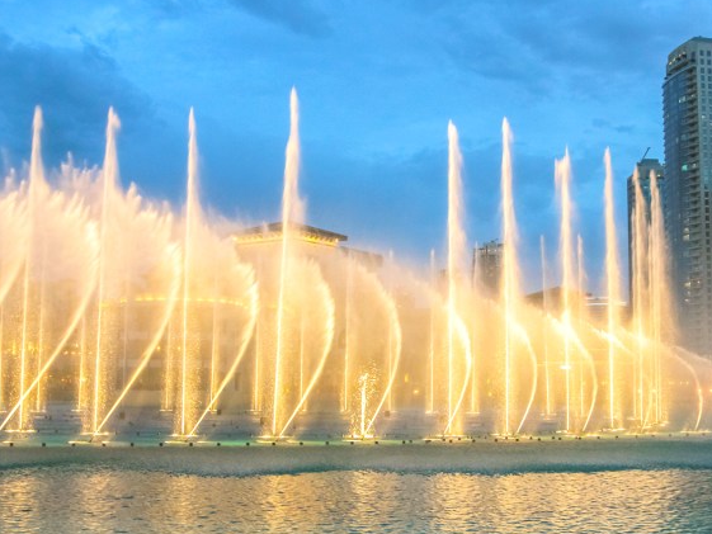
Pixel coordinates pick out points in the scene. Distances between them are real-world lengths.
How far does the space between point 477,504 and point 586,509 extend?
2.33 metres

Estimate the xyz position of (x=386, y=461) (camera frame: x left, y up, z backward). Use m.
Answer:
(-0.94, -5.96, -27.17)

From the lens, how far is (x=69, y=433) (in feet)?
120

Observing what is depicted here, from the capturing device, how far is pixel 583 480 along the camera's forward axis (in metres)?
23.5

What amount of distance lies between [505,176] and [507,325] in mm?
6868

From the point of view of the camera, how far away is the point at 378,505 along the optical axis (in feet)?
62.5

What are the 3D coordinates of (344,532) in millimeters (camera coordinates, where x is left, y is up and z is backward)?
(209, -4857, -16210)

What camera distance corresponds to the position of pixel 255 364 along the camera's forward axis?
74737 mm

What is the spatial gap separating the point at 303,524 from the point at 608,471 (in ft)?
39.2

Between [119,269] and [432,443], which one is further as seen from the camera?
[119,269]

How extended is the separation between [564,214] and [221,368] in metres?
43.3

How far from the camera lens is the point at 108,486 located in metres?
21.5

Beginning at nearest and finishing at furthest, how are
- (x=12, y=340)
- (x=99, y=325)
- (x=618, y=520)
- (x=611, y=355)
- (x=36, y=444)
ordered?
(x=618, y=520) < (x=36, y=444) < (x=99, y=325) < (x=611, y=355) < (x=12, y=340)

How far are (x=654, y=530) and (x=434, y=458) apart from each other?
1184 cm

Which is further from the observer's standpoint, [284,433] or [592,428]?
[592,428]

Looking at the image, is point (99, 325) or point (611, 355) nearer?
point (99, 325)

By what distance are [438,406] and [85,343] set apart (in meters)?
27.2

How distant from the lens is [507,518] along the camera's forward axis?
58.4 ft

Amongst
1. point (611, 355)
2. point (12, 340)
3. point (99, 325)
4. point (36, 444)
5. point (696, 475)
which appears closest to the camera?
point (696, 475)

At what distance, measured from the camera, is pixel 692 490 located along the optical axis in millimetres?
21982

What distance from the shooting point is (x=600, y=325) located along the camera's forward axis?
68.8 meters

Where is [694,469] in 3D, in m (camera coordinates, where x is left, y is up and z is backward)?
(-10.10, -6.05, -26.32)

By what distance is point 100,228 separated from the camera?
3806cm
